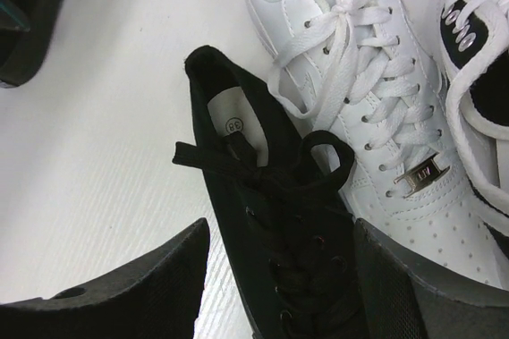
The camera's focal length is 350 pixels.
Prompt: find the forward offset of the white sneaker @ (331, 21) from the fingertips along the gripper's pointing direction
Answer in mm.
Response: Approximately 71mm.

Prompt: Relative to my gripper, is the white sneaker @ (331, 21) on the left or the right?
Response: Right.

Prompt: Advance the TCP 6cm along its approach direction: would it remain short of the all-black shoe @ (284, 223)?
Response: nope

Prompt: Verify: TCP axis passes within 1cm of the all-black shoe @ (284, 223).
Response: nope

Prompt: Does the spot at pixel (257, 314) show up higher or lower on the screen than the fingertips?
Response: Lower.

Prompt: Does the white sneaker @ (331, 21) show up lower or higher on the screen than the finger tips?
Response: Higher.

